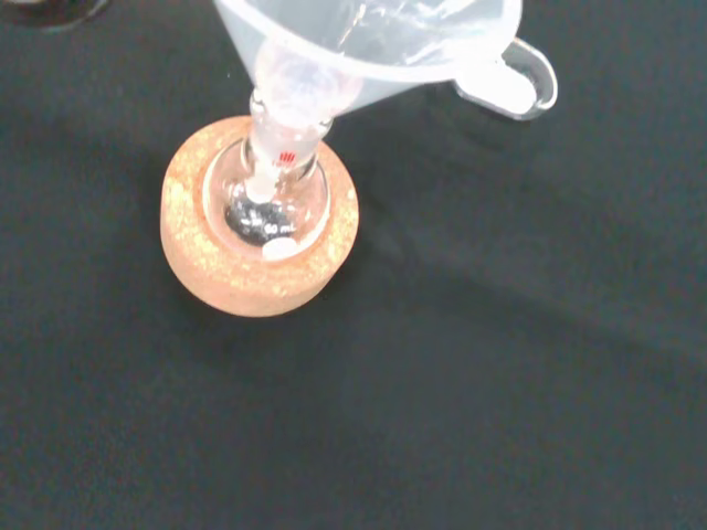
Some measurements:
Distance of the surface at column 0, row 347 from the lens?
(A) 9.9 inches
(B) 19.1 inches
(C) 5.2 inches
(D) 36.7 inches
A
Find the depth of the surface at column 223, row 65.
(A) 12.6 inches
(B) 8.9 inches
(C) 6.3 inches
A
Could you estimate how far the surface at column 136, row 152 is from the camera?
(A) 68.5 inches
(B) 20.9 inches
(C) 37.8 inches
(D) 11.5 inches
D
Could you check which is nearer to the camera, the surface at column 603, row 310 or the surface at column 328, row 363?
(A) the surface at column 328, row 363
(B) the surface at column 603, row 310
A
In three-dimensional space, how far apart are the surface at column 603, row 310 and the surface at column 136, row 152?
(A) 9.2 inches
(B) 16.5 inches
A
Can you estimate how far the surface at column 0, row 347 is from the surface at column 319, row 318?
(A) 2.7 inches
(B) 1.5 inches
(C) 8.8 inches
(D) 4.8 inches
D
